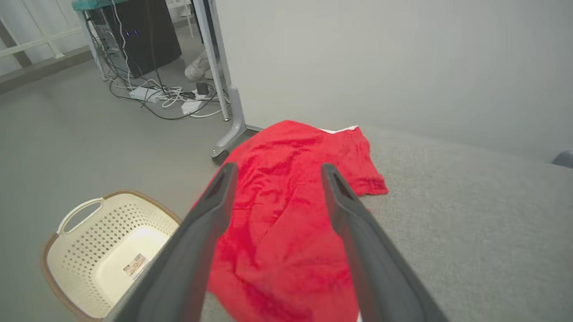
**What is the depth value of the spot at (65, 203)? [cm] Reply in plain English.**
The camera is 83.0 centimetres from the spot at (65, 203).

**Which is closer to the camera if you compare the grey post seen at (237, 120) and the spot at (164, 17)? Reply in plain English.**
The grey post seen at (237, 120) sits closer.

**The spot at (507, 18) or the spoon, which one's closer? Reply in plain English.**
I can't spot any spoon.

**Farther one, the spot at (415, 13) or the garment seen at (286, 214)? Reply in plain English.**
The spot at (415, 13), it's more distant.

**Need depth of the floor seen at (67, 134) from the camera. [cm] Reply in plain English.**
Roughly 117.5 centimetres from the viewpoint.

**Depth reading at the cream perforated basket? [cm] Reply in plain English.**
I'd estimate 59.8 centimetres.

